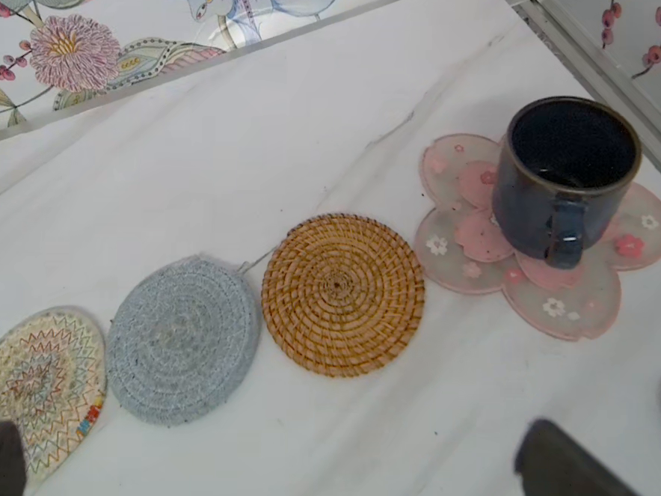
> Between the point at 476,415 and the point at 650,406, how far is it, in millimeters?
87
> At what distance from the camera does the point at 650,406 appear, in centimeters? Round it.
30
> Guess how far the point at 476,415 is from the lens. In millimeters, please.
309
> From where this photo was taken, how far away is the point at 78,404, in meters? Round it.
0.33
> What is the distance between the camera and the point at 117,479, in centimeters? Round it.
31
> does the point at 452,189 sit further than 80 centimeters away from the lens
no
